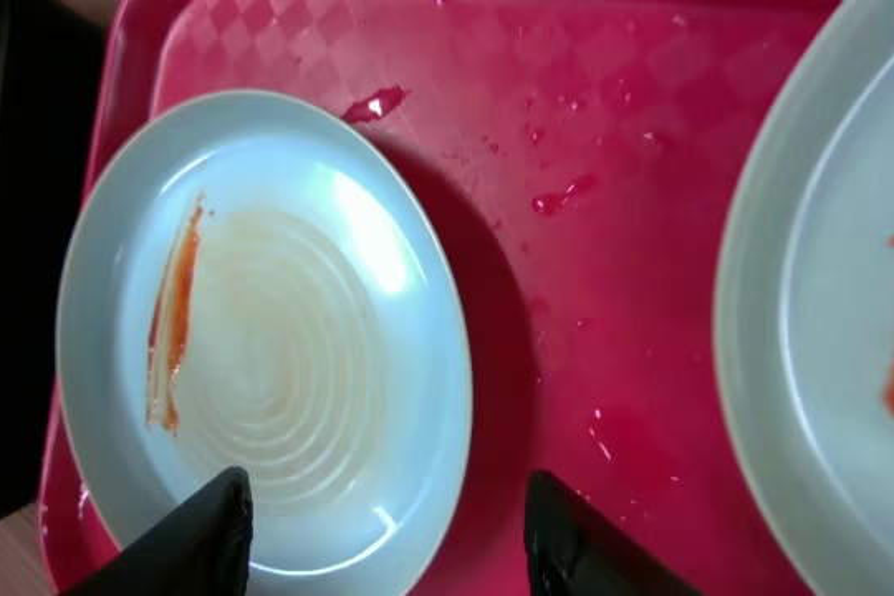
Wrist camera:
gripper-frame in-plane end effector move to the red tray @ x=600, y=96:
right: 0.056 m and up: 0.060 m
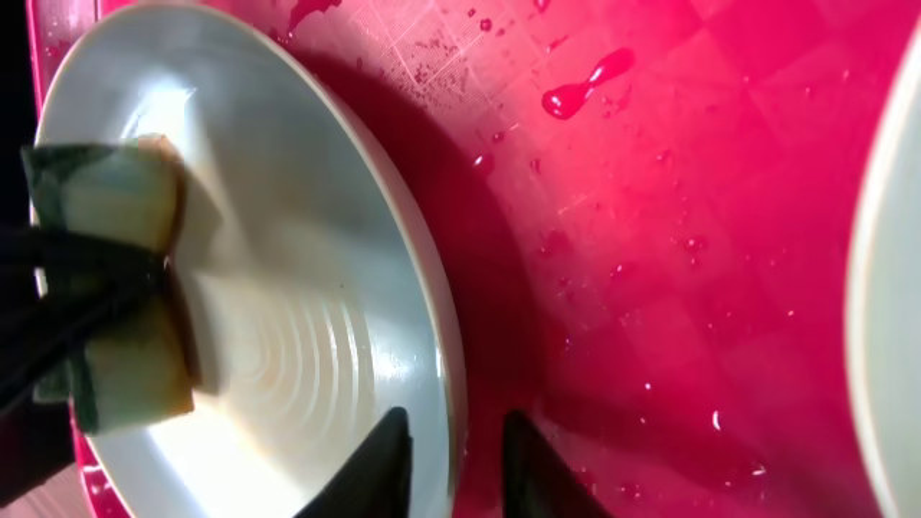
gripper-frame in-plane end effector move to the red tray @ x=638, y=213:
right: 0.034 m and up: 0.042 m
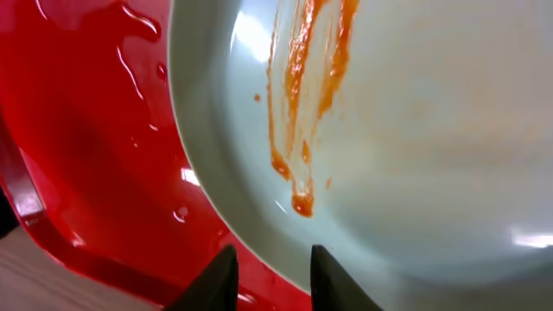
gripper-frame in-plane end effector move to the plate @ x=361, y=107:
right: 0.033 m and up: 0.043 m
